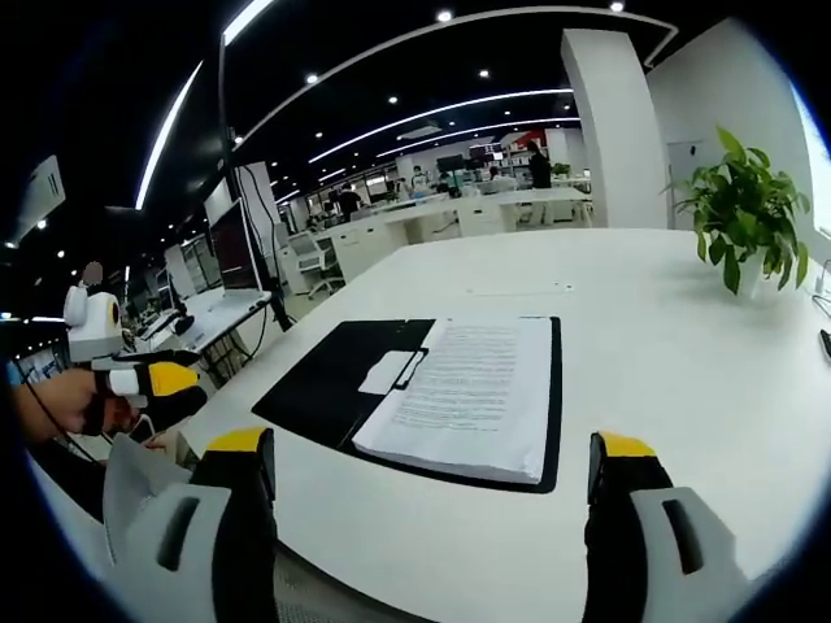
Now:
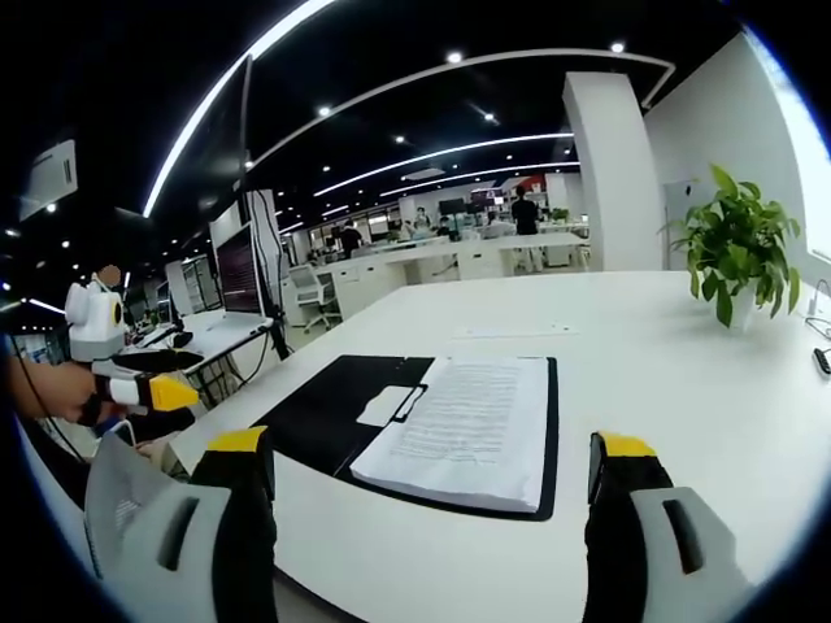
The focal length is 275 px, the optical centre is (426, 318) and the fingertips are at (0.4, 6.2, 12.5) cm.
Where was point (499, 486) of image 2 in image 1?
[501, 456]
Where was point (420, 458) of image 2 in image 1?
[421, 427]
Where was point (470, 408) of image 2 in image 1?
[471, 372]
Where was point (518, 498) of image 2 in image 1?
[520, 469]
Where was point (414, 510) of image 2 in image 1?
[417, 482]
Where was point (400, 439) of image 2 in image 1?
[401, 407]
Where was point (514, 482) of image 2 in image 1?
[516, 452]
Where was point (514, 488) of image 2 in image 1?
[517, 459]
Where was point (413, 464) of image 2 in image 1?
[415, 433]
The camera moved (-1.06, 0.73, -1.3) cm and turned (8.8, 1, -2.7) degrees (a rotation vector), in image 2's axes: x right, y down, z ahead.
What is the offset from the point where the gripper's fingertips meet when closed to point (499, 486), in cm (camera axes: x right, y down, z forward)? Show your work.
Match in image 1: (501, 456)
Lens distortion: too large to triangulate
Depth ≈ 22.3 cm
Right of the camera ≈ 7.0 cm
Down from the camera ≈ 16.2 cm
From the fingertips = (right, down, depth) − fingertips = (7.0, 16.2, 22.3) − (0.4, 6.2, 12.5) = (6.6, 10.0, 9.8) cm
Between the fingers? no
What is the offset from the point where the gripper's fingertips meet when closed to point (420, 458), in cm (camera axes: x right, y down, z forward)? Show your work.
Match in image 1: (421, 427)
Lens distortion: too large to triangulate
Depth ≈ 28.9 cm
Right of the camera ≈ -0.8 cm
Down from the camera ≈ 16.2 cm
From the fingertips = (right, down, depth) − fingertips = (-0.8, 16.2, 28.9) − (0.4, 6.2, 12.5) = (-1.2, 10.0, 16.4) cm
Between the fingers? no
